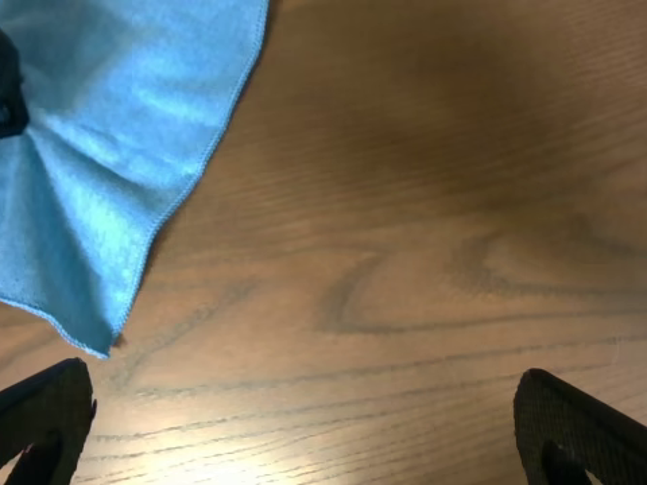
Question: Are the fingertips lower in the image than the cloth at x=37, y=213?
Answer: Yes.

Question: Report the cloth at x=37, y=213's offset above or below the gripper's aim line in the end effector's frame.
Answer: 0.031 m down.

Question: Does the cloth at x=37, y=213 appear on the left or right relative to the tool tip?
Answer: Left.

